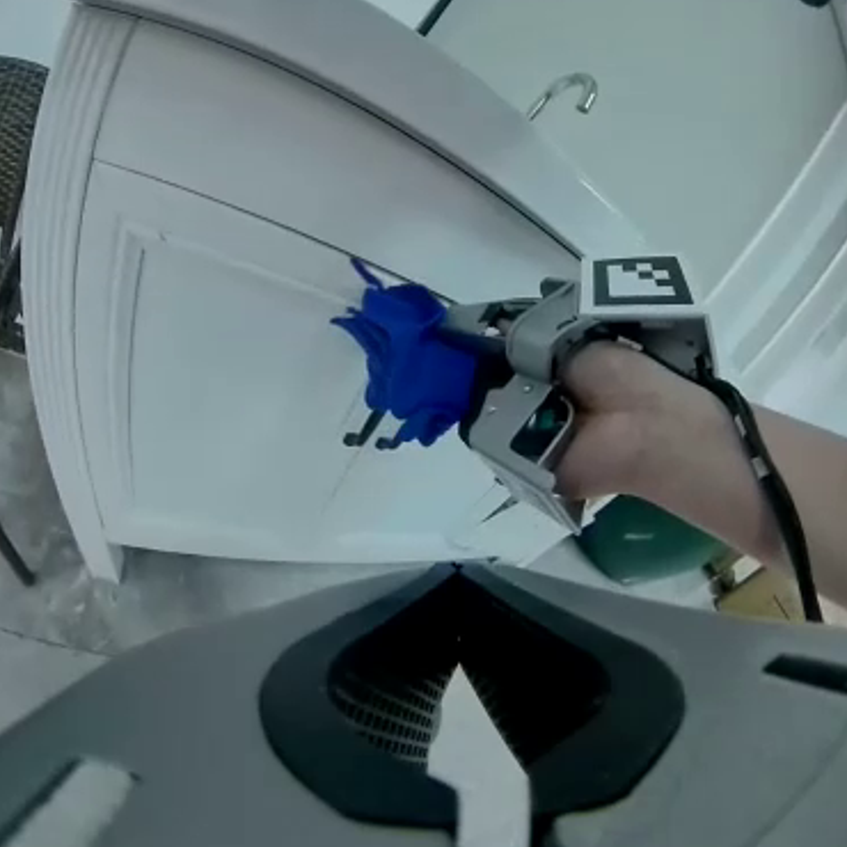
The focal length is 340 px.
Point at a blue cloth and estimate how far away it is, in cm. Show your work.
Location: (422, 378)
Edges: (364, 288), (450, 428)
Apparent size = √((450 - 364)² + (428 - 288)²) = 164 px
Physical size ≈ 13.2 cm
Depth = focal length × physical size / apparent size = 340 × 13.2 / 164 = 27.4 cm
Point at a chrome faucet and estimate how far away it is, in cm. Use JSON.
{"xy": [589, 95], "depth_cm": 44.1}
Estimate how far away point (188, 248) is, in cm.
19.2
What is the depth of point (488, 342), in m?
0.231
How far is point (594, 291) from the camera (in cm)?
17.9
